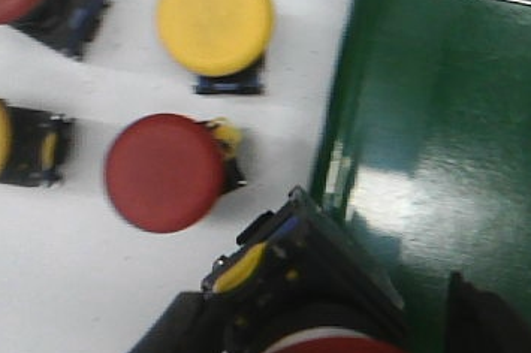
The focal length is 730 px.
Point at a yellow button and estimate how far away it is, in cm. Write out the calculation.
Location: (216, 8)
Opposite edges: (156, 16), (272, 16)
Size in the image = 272 − 156 = 116 px
Physical size ≈ 3.7 cm
Distance from the camera = focal length × physical size / size in the image = 730 × 3.7 / 116 = 23.3 cm
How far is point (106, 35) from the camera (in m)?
0.305
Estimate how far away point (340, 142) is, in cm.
24.1
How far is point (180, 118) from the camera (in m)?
0.234
